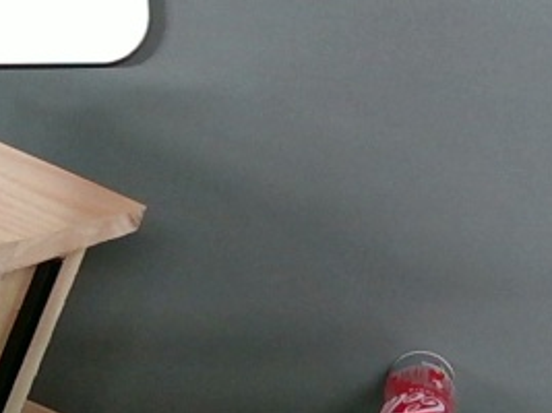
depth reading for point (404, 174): 23.0 inches
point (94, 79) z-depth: 24.5 inches
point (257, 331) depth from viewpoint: 24.6 inches
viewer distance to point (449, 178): 22.7 inches
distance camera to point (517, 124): 22.1 inches
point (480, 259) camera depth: 22.9 inches
